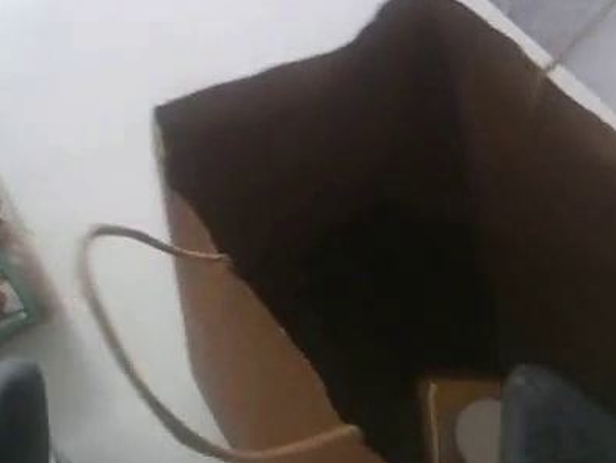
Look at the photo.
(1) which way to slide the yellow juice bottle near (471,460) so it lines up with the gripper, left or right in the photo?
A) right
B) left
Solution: B
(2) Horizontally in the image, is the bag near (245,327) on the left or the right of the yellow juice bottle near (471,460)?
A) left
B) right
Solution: A
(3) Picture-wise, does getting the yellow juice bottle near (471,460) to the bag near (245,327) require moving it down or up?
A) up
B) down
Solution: A
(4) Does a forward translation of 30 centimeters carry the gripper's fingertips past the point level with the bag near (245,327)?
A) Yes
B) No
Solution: A
